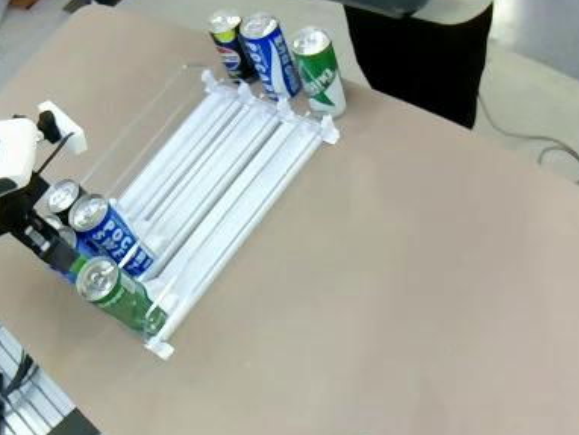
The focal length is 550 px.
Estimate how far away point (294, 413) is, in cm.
60.1
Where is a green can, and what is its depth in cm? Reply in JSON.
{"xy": [103, 285], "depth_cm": 58.1}
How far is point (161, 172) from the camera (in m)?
0.80
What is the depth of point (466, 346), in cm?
56.1
